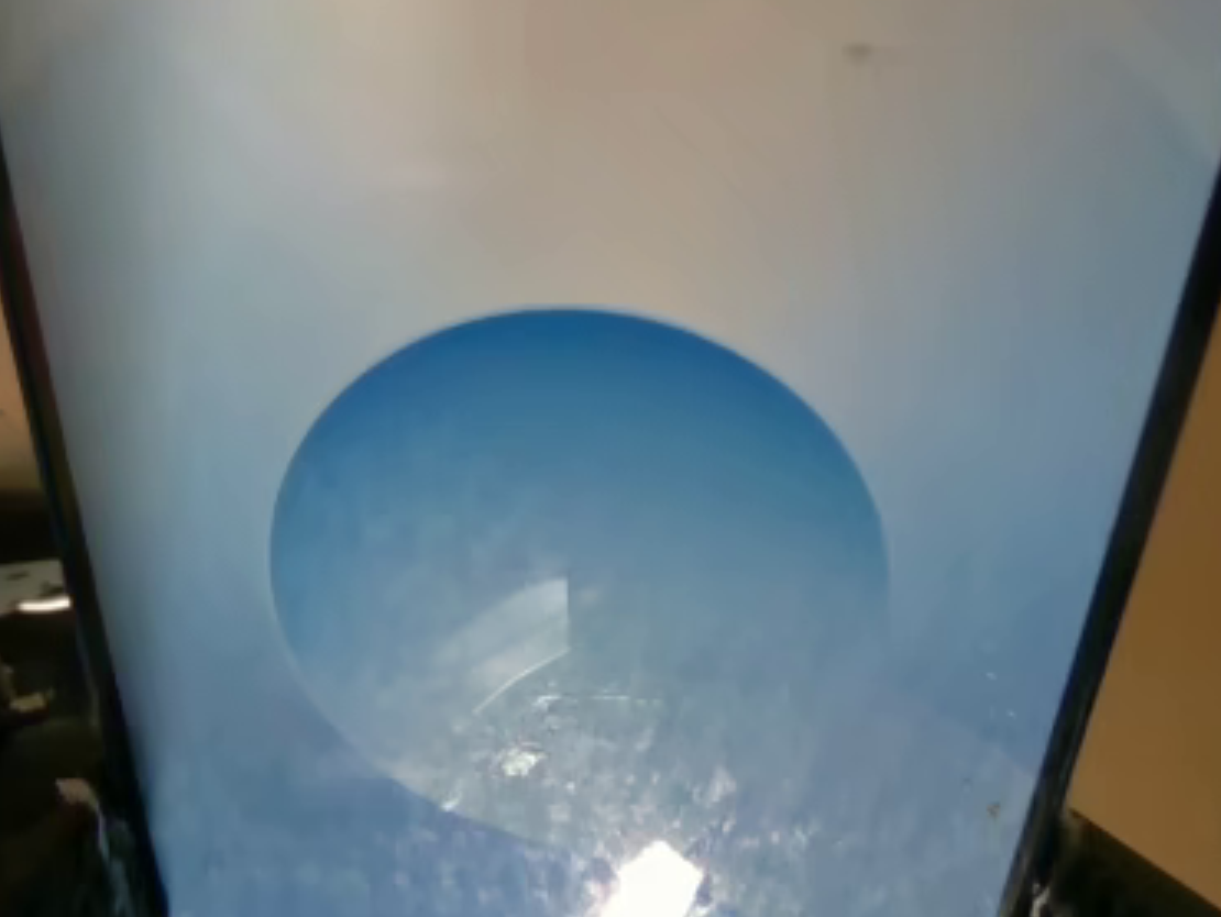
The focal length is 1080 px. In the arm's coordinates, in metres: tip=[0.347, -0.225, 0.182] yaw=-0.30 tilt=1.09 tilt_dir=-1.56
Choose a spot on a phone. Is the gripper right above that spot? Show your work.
Phone: pixel (618, 232)
Spot straight below the gripper: (575, 855)
Gap right in the image ≈ 0.025 m
Gap up in the image ≈ 0.034 m
Image right, in the arm's axes = (cos(yaw), sin(yaw)) = (cos(-0.30), sin(-0.30)) = (0.955, -0.296)
Image up, in the arm's axes = (-sin(yaw), cos(yaw)) = (0.296, 0.955)
Move = gap right × image right + gap up × image up = 0.025 × (0.955, -0.296) + 0.034 × (0.296, 0.955) = (0.034, 0.025) m
New position = tip + move = (0.347, -0.225) + (0.034, 0.025) = (0.381, -0.200) m
Length of the move = √(0.034² + 0.025²) = 0.042 m
Lined up (within 0.02 m)? 0.042 ≥ 0.02, so no
